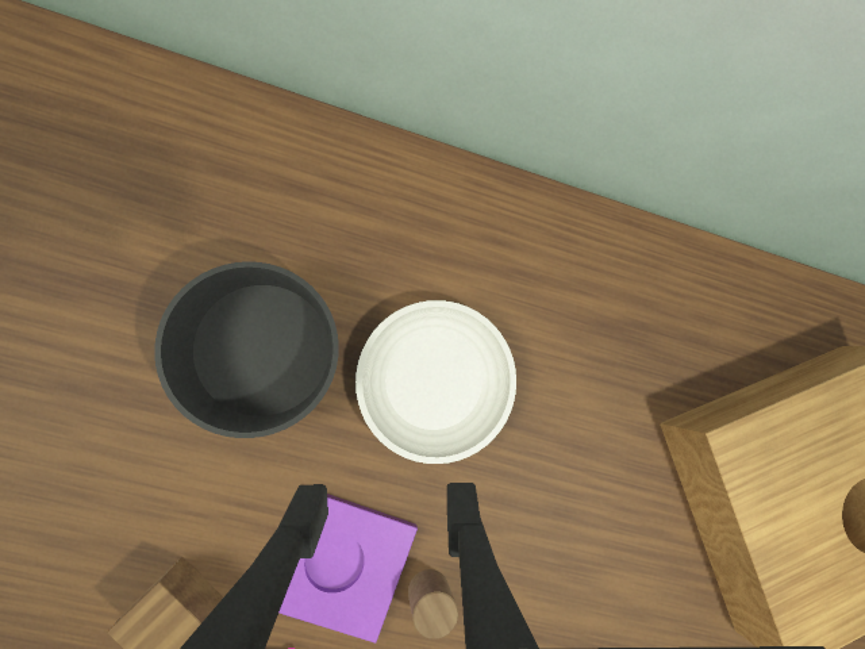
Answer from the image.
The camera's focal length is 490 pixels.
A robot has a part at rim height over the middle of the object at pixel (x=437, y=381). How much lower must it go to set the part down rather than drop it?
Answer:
roughly 16 millimetres
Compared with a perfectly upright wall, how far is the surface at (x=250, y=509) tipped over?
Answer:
roughly 90°
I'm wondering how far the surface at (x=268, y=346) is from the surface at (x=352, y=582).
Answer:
roughly 171 millimetres
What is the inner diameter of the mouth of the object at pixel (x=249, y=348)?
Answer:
roughly 99 millimetres
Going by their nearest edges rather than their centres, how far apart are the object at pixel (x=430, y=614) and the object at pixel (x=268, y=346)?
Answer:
roughly 137 millimetres
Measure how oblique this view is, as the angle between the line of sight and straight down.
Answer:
roughly 9°
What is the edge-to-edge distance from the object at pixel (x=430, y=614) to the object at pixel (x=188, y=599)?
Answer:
roughly 123 millimetres
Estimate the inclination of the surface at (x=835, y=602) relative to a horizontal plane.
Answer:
roughly 0°
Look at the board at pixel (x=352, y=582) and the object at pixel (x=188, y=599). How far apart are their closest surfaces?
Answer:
roughly 26 millimetres
